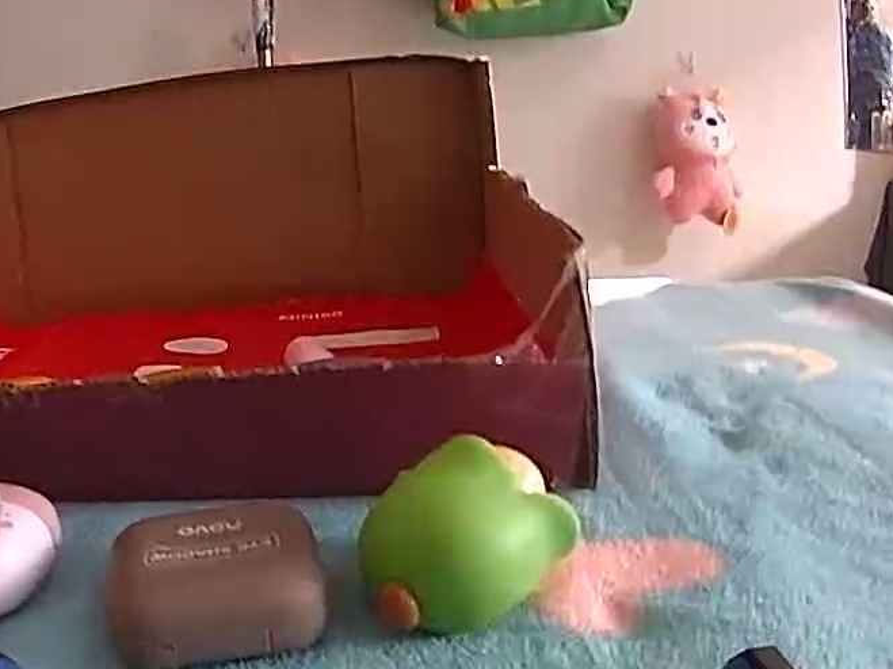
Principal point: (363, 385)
Give three numbers, x, y, z, in mm: the position of the green toy relative to the camera, with axes x right, y down, z forward. Answer: (20, 23, 166)
